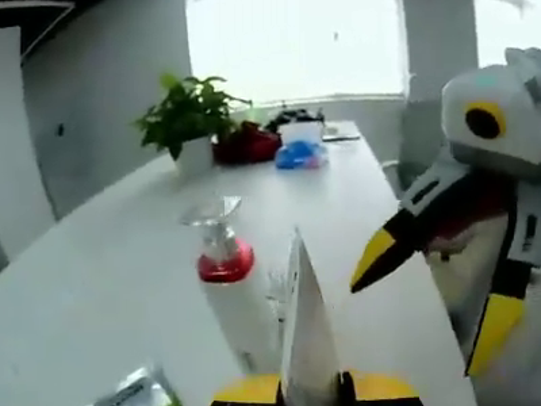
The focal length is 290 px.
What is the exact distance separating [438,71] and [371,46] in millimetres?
555

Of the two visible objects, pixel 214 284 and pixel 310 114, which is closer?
pixel 214 284

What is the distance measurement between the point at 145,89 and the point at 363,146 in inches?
82.57

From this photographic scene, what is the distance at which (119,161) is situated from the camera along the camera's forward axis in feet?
8.260

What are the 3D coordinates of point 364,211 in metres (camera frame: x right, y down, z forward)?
(0.174, 0.014, 0.512)

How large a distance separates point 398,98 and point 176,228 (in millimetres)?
2027

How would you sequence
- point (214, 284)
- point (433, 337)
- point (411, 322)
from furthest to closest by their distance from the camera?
point (411, 322)
point (433, 337)
point (214, 284)

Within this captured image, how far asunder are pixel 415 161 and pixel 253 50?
1.544 metres

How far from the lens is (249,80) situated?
219.3cm

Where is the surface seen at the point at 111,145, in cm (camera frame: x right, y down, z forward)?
(-155.2, -61.4, 245.6)

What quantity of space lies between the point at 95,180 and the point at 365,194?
113.04 inches

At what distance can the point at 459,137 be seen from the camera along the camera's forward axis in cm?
15.4

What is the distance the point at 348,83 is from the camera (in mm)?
2084

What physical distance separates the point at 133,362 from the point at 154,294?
0.417ft

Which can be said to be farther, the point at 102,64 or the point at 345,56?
the point at 102,64

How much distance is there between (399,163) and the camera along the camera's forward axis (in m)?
1.351

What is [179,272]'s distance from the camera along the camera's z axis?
1.404 ft

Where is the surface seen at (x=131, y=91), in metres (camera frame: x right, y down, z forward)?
(-1.276, -1.058, 2.268)

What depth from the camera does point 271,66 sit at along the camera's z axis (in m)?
2.127

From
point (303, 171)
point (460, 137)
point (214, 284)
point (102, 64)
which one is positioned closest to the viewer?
point (460, 137)

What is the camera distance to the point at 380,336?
0.822 feet

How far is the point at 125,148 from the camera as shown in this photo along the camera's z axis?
246.7 cm

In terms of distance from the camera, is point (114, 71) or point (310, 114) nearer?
point (310, 114)
